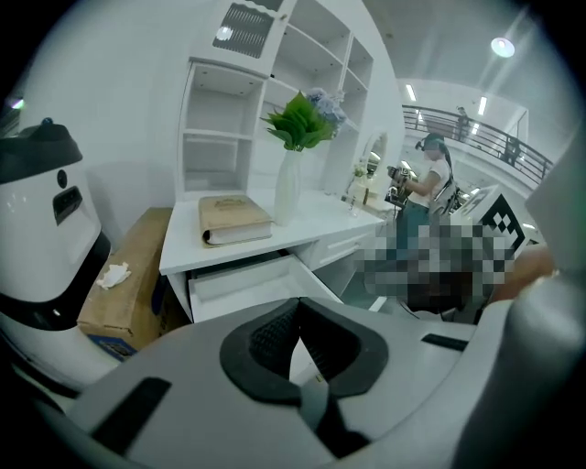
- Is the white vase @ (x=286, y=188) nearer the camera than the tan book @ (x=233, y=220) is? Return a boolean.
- False
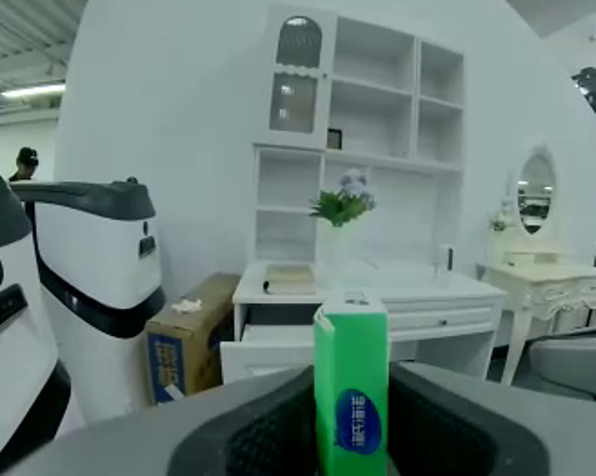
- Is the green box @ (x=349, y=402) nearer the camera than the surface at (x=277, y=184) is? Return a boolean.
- True
